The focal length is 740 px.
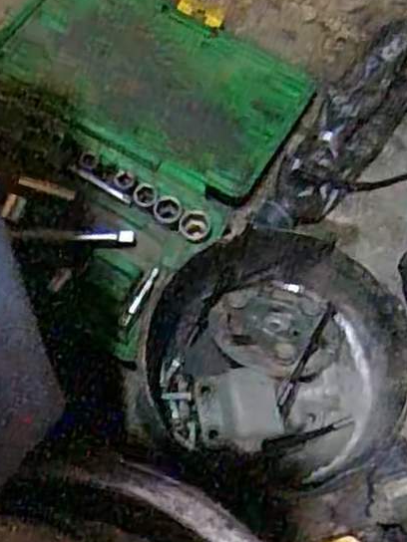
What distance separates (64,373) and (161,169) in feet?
0.613

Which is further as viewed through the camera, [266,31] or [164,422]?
[266,31]

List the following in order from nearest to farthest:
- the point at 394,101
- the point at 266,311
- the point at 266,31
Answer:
the point at 266,311 → the point at 394,101 → the point at 266,31

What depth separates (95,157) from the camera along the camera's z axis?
614mm

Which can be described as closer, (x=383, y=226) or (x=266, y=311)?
(x=266, y=311)

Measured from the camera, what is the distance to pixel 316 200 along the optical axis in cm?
62.1

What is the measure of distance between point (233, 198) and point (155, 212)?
0.220 ft

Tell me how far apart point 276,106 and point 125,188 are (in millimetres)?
154

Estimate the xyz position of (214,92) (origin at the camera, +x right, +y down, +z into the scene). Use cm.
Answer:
(1.0, -15.8, 64.9)

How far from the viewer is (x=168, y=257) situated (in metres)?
0.602

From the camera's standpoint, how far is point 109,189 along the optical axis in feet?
2.003

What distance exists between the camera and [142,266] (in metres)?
0.598

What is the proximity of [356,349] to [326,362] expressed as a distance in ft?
0.172

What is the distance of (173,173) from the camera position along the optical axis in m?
0.620

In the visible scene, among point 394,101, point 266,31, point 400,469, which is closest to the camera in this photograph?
point 400,469

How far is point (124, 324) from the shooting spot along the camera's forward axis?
0.584 m

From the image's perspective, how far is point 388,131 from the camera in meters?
0.645

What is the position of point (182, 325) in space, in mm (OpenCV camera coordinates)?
(-17, 43, 588)

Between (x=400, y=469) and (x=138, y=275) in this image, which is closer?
(x=400, y=469)

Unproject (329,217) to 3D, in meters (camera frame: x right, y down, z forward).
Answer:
(0.109, -0.047, 0.640)

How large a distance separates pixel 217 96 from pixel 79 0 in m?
0.171

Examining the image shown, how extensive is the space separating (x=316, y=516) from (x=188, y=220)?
25.3 cm

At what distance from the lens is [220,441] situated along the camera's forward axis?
1.820 feet
